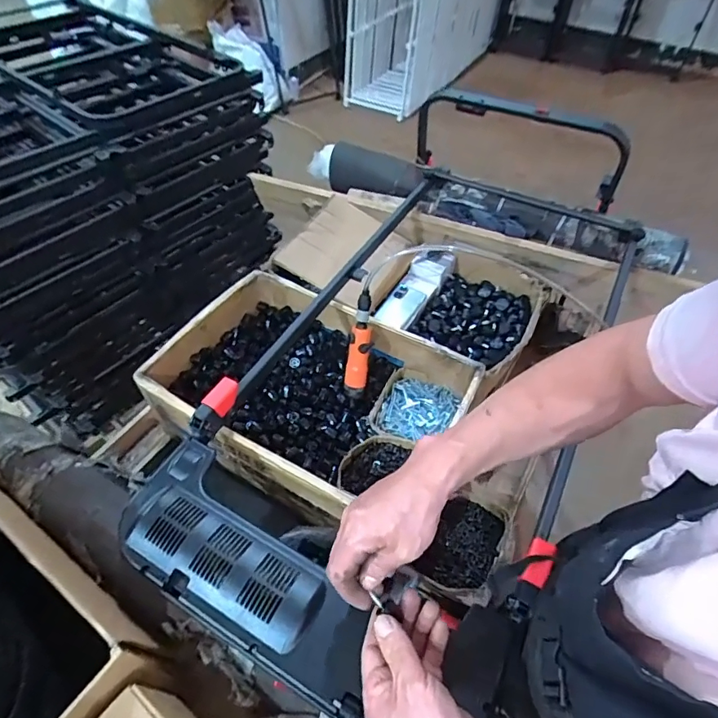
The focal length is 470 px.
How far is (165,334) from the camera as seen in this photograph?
1900 mm

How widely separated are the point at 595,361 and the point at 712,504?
0.643 ft

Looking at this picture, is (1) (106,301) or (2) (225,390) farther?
(1) (106,301)

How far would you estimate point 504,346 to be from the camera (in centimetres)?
99.4

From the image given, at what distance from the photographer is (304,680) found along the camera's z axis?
0.486 meters

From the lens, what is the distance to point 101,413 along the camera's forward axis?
5.667ft

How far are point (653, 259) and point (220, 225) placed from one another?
1611 mm

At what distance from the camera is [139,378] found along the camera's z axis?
31.40 inches

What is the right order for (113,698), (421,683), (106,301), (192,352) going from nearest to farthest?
(421,683), (113,698), (192,352), (106,301)

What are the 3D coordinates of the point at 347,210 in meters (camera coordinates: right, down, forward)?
(-0.028, -0.376, 1.187)

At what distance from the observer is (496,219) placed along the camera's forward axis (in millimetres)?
1105

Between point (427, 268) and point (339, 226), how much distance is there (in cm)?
25.1

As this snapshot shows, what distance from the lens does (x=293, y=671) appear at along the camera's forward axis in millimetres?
491

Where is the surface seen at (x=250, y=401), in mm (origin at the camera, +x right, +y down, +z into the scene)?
(-209, 82, 904)

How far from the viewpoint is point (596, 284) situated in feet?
3.447

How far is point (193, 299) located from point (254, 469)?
5.586 ft

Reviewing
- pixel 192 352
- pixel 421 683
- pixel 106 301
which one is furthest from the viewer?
pixel 106 301

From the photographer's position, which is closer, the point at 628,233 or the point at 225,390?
the point at 225,390

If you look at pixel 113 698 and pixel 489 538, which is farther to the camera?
pixel 489 538

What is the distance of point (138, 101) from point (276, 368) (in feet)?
6.182

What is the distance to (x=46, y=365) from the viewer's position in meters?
1.713

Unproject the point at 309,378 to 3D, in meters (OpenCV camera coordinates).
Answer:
(-0.098, 0.040, 0.931)

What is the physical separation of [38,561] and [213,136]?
1555 millimetres
